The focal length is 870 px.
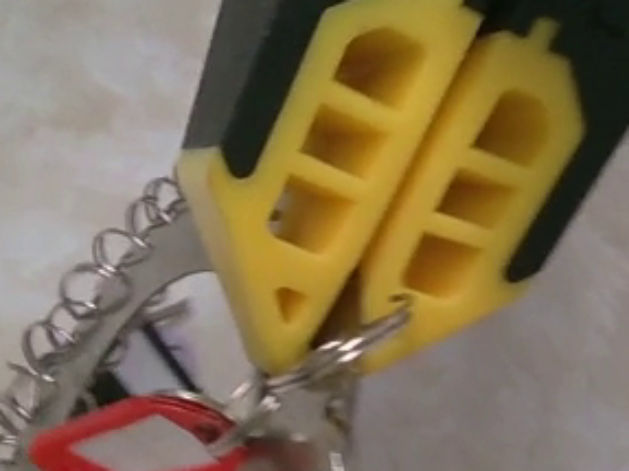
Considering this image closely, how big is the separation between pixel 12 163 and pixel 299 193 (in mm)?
193

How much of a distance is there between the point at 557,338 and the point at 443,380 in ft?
0.235

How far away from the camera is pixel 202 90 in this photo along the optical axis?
5.68 inches

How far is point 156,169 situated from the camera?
1.051 feet

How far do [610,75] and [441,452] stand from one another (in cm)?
21.2

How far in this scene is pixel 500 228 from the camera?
128 millimetres

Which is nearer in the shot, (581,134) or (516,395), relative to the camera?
(581,134)

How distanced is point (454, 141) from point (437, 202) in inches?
0.53

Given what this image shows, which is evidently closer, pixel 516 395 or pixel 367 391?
pixel 367 391

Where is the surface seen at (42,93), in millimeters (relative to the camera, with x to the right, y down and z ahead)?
(-95, -50, 317)

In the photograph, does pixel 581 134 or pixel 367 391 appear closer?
pixel 581 134

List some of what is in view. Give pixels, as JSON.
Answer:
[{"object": "split ring", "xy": [364, 340]}, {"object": "keyring", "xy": [38, 345]}]

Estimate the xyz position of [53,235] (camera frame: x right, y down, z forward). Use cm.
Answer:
(-8.4, 0.1, 28.7)

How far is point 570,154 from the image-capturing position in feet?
0.412

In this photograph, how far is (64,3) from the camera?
13.60 inches

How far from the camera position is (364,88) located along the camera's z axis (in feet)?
0.408

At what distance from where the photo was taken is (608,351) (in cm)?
37.9

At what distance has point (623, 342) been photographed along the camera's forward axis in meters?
0.387
